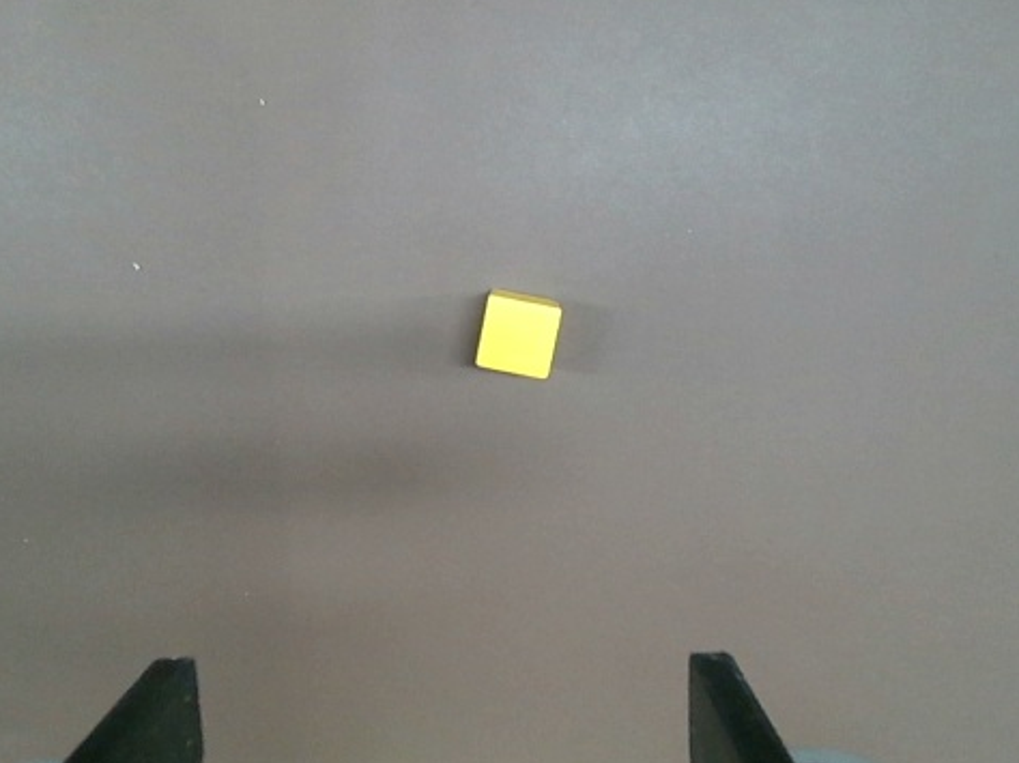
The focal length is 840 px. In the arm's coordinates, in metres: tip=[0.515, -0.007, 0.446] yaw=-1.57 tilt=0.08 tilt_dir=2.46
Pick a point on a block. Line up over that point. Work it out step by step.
Block: pixel (521, 325)
Spot straight below the gripper: (506, 349)
Gap right in the picture ≈ 0.010 m
Gap up in the picture ≈ 0.017 m
Picture right, in the arm's axes = (cos(yaw), sin(yaw)) = (cos(-1.57), sin(-1.57)) = (0.001, -1.000)
Picture up, in the arm's axes = (-sin(yaw), cos(yaw)) = (1.000, 0.001)
Move = gap right × picture right + gap up × picture up = 0.010 × (0.001, -1.000) + 0.017 × (1.000, 0.001) = (0.017, -0.010) m
Target = tip + move = (0.515, -0.007) + (0.017, -0.010) = (0.532, -0.017) m
Length of the move = √(0.017² + (-0.010)²) = 0.01972 m
Lined up before the move (within 0.02 m)? 0.01972 < 0.02, so yes
